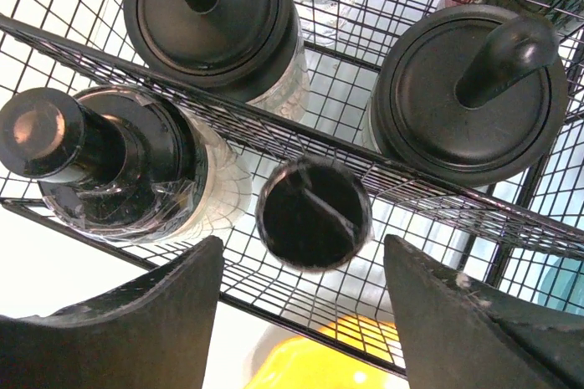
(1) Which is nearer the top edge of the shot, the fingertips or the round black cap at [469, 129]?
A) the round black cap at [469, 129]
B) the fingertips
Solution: A
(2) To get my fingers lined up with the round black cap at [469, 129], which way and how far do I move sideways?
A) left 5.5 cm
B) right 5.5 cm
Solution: B
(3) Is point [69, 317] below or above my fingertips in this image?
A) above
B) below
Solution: B
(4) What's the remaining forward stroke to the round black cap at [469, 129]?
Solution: 1.1 cm
